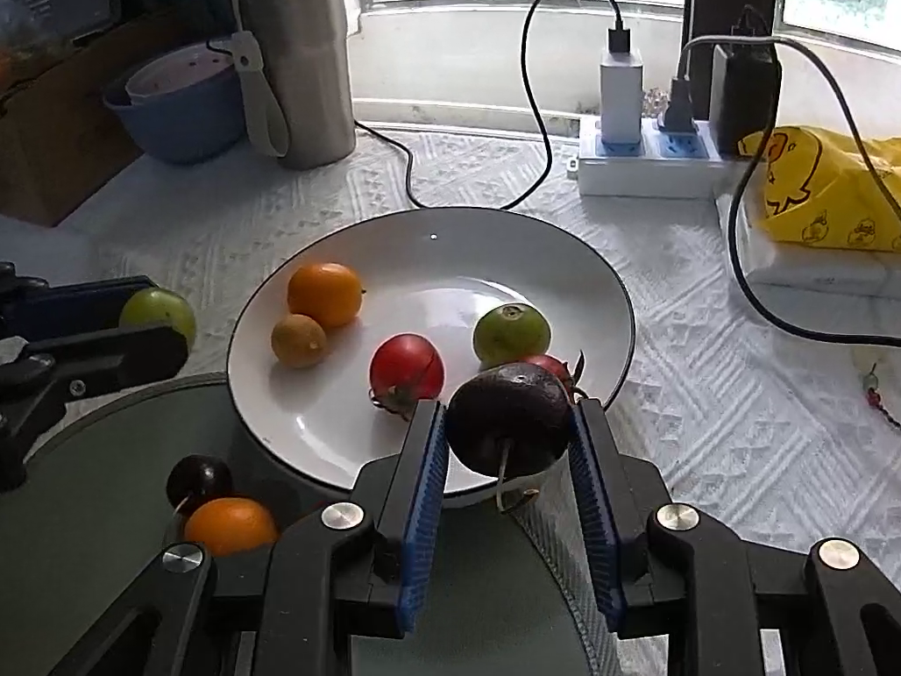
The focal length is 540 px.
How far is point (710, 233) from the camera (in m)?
0.307
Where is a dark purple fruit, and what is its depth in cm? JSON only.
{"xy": [510, 425], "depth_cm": 10.8}
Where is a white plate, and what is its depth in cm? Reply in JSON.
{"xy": [606, 314], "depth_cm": 23.1}
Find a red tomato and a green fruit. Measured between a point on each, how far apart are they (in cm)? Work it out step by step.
Red tomato: at (407, 364), depth ≈ 20.1 cm
Green fruit: at (512, 333), depth ≈ 21.4 cm
Gap in the image plane ≈ 4.1 cm
Depth gap = 21.4 - 20.1 = 1.3 cm
Straight-line distance = √(gap in the image plane² + depth gap²) = √(4.1² + 1.3²) = 4.3 cm
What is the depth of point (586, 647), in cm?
14.2
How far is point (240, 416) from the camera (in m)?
0.182
